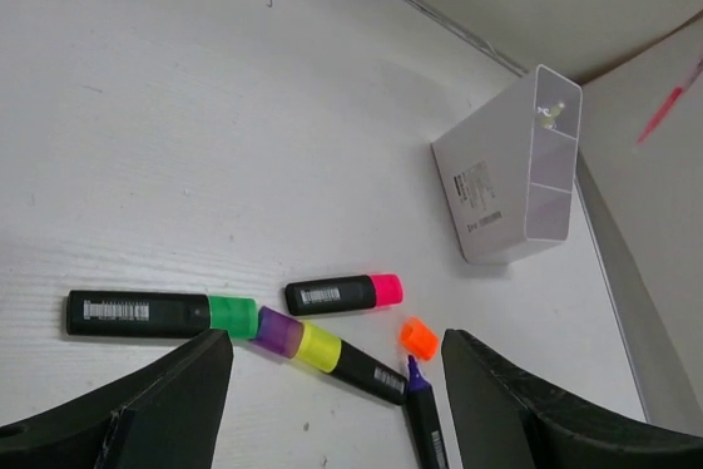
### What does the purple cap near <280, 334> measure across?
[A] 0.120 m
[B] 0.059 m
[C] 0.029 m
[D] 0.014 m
C

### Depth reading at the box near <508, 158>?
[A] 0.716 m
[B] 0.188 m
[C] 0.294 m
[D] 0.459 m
D

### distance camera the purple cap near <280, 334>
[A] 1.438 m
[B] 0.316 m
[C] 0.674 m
B

